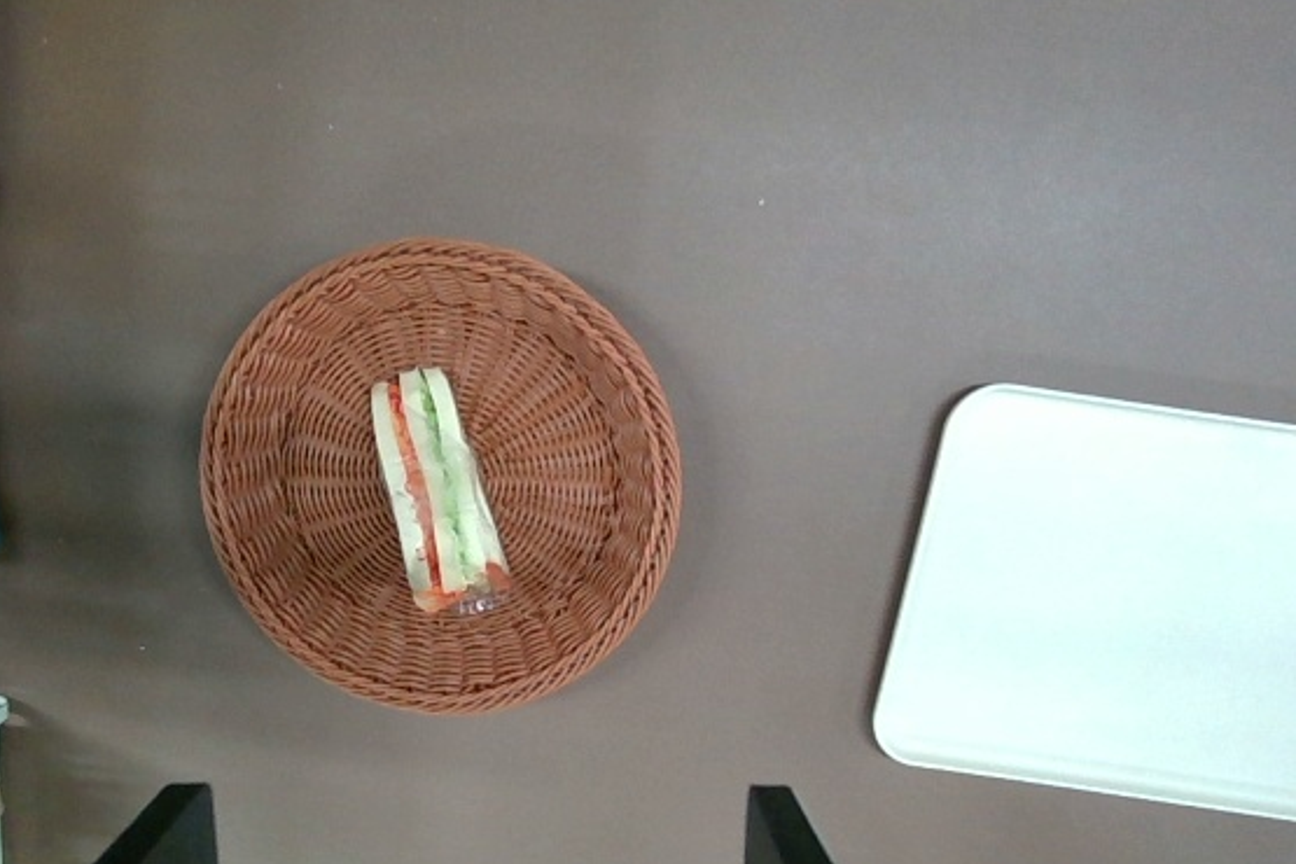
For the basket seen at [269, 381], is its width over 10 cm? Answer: yes
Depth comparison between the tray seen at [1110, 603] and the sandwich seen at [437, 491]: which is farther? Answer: the tray
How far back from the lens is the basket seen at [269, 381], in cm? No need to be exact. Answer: 56 cm
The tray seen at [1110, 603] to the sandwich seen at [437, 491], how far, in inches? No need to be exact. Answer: 18 in
